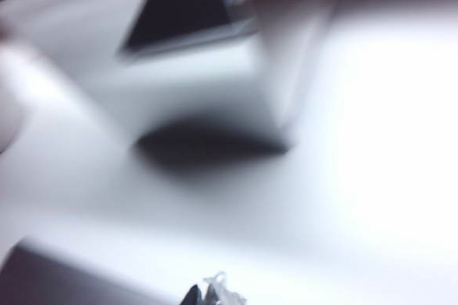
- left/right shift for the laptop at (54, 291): left: 17.1 cm
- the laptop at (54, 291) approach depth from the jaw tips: 15.5 cm
